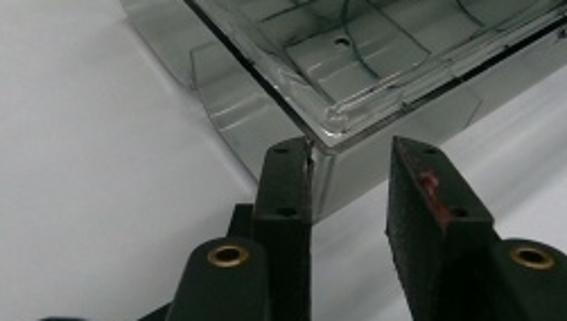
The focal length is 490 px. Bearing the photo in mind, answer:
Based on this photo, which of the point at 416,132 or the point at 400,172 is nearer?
the point at 400,172

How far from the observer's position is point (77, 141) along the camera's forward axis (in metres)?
0.156

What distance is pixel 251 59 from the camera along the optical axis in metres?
0.103

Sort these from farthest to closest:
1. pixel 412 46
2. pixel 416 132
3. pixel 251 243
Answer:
pixel 412 46 → pixel 416 132 → pixel 251 243

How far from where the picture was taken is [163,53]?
168 mm

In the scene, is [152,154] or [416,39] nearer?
[152,154]

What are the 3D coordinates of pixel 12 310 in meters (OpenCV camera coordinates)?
(-0.068, 0.038, 0.126)

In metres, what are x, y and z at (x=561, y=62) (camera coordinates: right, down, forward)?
(0.099, -0.035, 0.169)

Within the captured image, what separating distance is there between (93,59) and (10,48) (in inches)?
1.18

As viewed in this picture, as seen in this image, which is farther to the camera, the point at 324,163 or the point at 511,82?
the point at 511,82

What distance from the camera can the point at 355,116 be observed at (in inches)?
3.77

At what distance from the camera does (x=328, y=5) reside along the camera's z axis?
0.542ft

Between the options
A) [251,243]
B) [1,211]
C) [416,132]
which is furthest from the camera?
[1,211]

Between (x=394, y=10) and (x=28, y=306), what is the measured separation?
160 mm

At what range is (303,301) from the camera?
7.3cm

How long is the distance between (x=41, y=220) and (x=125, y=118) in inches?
1.61

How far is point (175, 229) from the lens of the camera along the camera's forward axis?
0.465 feet

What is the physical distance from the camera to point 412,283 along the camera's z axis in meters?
0.082

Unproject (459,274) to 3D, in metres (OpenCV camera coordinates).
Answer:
(0.026, 0.017, 0.070)

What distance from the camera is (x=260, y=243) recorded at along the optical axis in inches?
2.70

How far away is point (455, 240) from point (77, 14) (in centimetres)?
17.2

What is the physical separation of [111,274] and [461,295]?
95mm

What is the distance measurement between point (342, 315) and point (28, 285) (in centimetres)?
8.2
